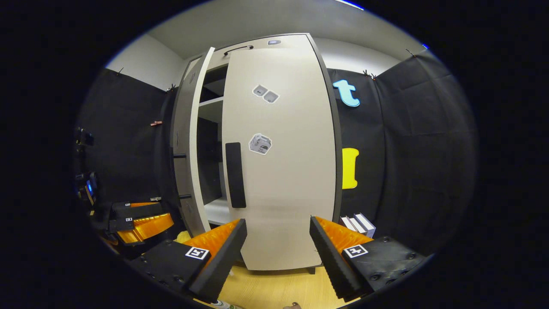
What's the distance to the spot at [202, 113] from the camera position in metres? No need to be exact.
0.46m from the camera.
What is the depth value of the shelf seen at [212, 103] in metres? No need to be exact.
Approximately 0.38m.
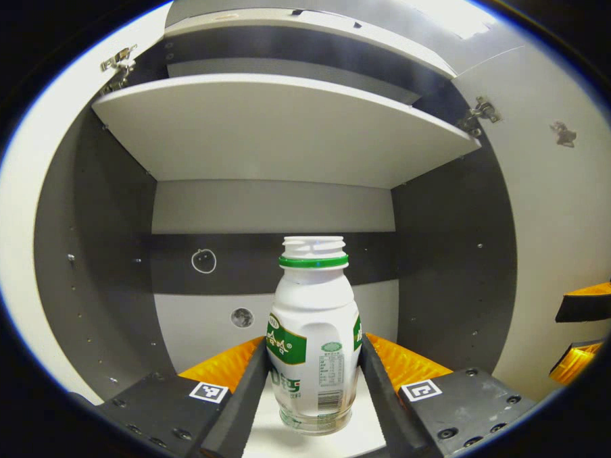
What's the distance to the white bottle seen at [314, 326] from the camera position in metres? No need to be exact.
0.10m from the camera.
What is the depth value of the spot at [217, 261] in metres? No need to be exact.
Approximately 0.34m.
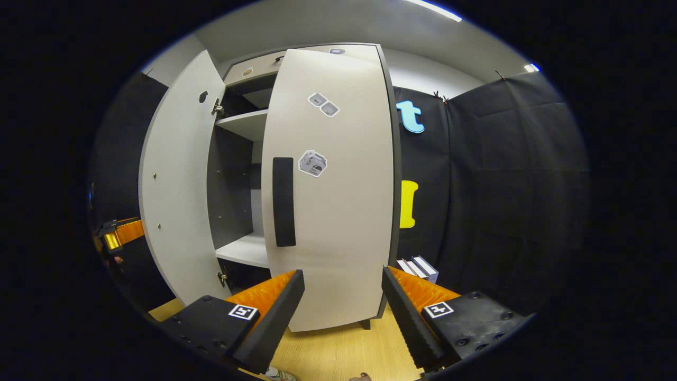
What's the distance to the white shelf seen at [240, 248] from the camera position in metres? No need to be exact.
0.44m from the camera.
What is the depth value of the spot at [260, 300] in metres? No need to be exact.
Approximately 0.08m.
